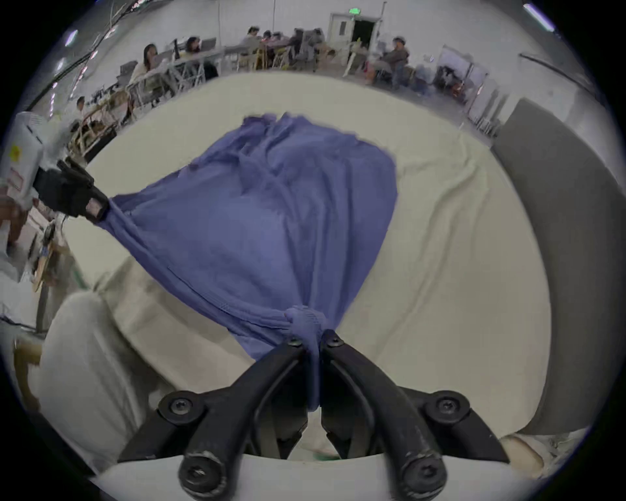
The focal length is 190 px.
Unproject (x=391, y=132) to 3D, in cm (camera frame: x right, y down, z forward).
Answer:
(22.7, -33.9, 43.3)

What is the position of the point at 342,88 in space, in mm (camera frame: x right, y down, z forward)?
(141, -776, 656)

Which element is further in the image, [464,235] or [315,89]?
[315,89]

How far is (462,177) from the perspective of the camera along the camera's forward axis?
0.38 m

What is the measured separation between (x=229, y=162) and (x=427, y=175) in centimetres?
40.2

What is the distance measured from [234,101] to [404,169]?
61.4 cm

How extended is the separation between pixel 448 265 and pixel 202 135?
0.61 meters

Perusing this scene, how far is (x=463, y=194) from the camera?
338 millimetres

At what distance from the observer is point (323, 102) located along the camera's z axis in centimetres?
50.0

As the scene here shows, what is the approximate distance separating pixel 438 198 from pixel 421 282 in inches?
7.61

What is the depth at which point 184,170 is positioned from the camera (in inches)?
11.38

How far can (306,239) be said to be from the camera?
0.799 ft

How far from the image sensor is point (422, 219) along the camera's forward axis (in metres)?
0.29

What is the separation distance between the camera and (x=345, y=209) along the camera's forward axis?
26.5 centimetres

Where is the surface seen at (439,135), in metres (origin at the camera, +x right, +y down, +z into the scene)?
(0.492, -0.451, 0.519)

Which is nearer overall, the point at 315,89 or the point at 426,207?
the point at 426,207

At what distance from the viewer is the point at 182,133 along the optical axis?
372mm

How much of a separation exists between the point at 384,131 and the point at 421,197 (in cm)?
25.7

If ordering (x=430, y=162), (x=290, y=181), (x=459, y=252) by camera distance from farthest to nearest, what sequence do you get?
(x=430, y=162) → (x=459, y=252) → (x=290, y=181)

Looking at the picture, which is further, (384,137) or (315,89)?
(315,89)

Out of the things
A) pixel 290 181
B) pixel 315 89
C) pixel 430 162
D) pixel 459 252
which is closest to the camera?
pixel 290 181

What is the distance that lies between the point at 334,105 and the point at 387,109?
0.24 m

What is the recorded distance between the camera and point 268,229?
245 millimetres
